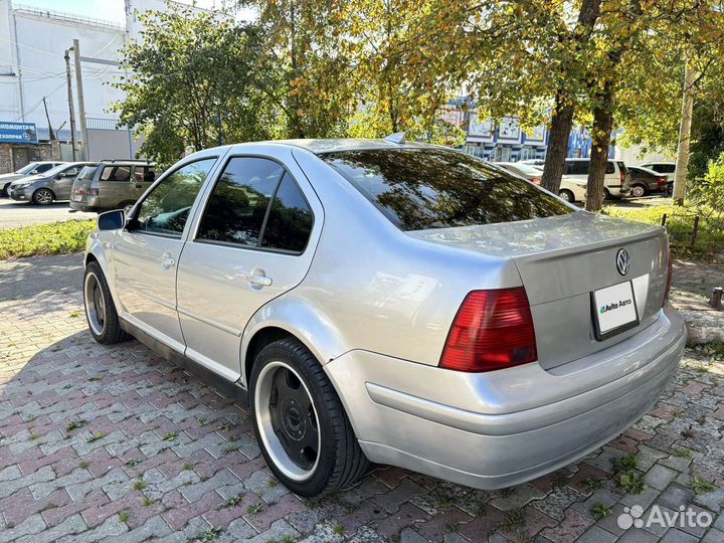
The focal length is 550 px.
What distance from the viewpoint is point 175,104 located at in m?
13.0

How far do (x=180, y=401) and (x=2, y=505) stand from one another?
122cm

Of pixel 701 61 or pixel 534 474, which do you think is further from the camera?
pixel 701 61

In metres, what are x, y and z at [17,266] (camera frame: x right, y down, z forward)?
(-5.41, -0.07, 8.58)

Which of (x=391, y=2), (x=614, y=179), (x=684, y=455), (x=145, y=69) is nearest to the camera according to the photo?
(x=684, y=455)

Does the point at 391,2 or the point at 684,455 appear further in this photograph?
the point at 391,2

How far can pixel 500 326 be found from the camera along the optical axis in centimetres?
192

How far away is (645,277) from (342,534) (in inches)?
69.7

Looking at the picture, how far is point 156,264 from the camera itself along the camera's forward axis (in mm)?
3566

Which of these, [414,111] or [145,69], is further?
[145,69]

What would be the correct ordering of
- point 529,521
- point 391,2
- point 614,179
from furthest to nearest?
point 614,179, point 391,2, point 529,521

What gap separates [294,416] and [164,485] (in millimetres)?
757

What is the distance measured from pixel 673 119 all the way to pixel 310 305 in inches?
702

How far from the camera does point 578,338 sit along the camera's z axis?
215 cm

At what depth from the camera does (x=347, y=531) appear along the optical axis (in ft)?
7.80

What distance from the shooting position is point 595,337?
2213 millimetres

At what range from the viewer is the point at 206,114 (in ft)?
45.1

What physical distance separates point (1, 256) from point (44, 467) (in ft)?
25.6

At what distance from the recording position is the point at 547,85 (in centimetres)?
636

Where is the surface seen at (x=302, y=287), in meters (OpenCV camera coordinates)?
(-0.27, 0.07, 2.43)

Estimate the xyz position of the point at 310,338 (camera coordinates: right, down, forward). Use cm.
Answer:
(-22, 29, 234)

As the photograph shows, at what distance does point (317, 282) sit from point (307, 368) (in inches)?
15.0

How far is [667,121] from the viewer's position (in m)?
15.5
